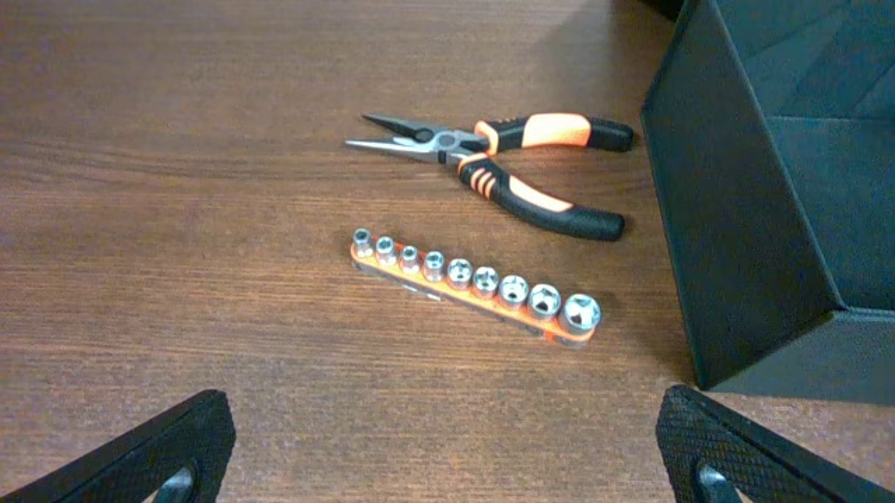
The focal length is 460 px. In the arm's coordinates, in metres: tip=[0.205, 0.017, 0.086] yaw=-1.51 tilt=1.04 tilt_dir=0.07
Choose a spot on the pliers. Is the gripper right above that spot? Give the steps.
Pliers: pixel (434, 144)
Going straight down, the gripper lands at: (450, 476)
Error right in the image ≈ -0.009 m
Error up in the image ≈ 0.172 m
Image right, in the arm's axes = (cos(yaw), sin(yaw)) = (cos(-1.51), sin(-1.51)) = (0.061, -0.998)
Image up, in the arm's axes = (-sin(yaw), cos(yaw)) = (0.998, 0.061)
Move = error right × image right + error up × image up = -0.009 × (0.061, -0.998) + 0.172 × (0.998, 0.061) = (0.171, 0.019) m
Goal = tip + move = (0.205, 0.017) + (0.171, 0.019) = (0.376, 0.036) m
Distance to move = √(0.171² + 0.019²) = 0.172 m
Lined up (within 0.02 m)? 0.172 ≥ 0.02, so no
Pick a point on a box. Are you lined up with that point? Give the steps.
Box: pixel (725, 97)
Going straight down, the gripper lands at: (450, 476)
Error right in the image ≈ 0.116 m
Error up in the image ≈ 0.135 m
Image right, in the arm's axes = (cos(yaw), sin(yaw)) = (cos(-1.51), sin(-1.51)) = (0.061, -0.998)
Image up, in the arm's axes = (-sin(yaw), cos(yaw)) = (0.998, 0.061)
Move = error right × image right + error up × image up = 0.116 × (0.061, -0.998) + 0.135 × (0.998, 0.061) = (0.142, -0.108) m
Goal = tip + move = (0.205, 0.017) + (0.142, -0.108) = (0.347, -0.091) m
Distance to move = √(0.142² + (-0.108)²) = 0.178 m
Lined up (within 0.02 m)? 0.178 ≥ 0.02, so no
